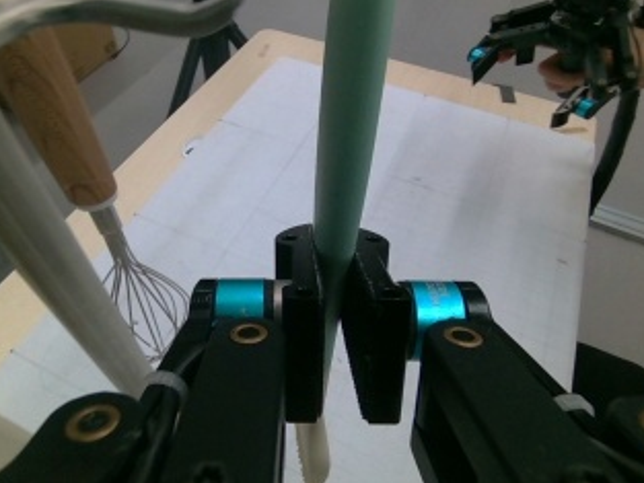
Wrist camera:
Report the depth value at the point at (568, 231). Reply in plain English. Answer: Estimated at 0.560 m.
What depth would a depth sensor at the camera report for the point at (628, 70)? Reply in plain English. Answer: Estimated at 0.428 m.
Camera-to-point at (591, 301) range? Reply in plain English. Answer: About 1.259 m.
